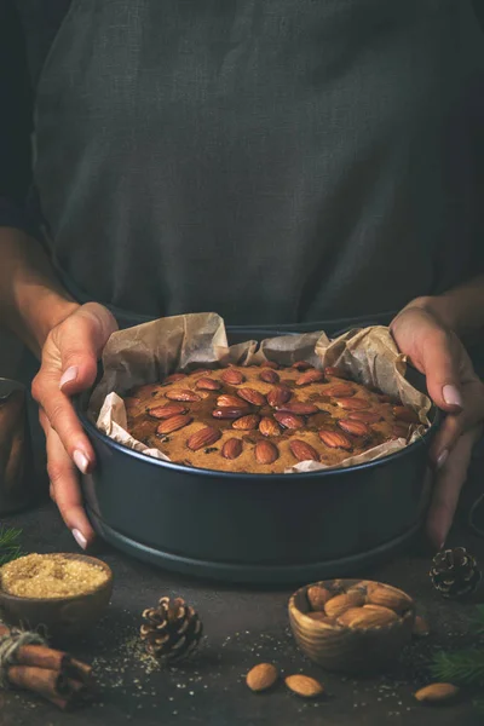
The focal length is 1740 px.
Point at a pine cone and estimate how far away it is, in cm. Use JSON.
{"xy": [171, 629], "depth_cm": 90.2}
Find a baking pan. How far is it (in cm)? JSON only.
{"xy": [257, 512], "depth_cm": 93.8}
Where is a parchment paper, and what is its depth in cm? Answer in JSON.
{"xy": [214, 350], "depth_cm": 113.1}
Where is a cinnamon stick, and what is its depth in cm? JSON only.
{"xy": [49, 685], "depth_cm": 87.2}
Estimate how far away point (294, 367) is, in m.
1.127
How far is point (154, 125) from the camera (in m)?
1.145
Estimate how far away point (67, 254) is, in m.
1.227
